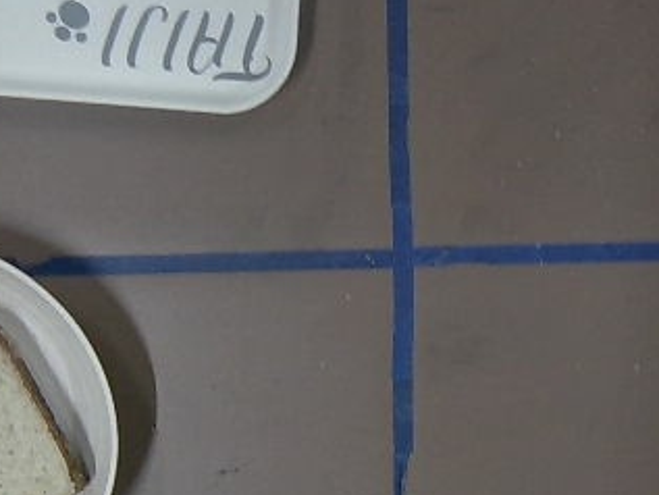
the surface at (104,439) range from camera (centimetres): 47.4
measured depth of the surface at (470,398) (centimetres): 48.5
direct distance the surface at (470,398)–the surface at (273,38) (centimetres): 20.2
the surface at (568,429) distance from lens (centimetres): 48.6
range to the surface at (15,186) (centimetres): 48.0
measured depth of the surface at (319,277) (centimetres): 48.1
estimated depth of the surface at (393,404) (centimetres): 48.7
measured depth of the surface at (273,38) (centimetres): 46.5
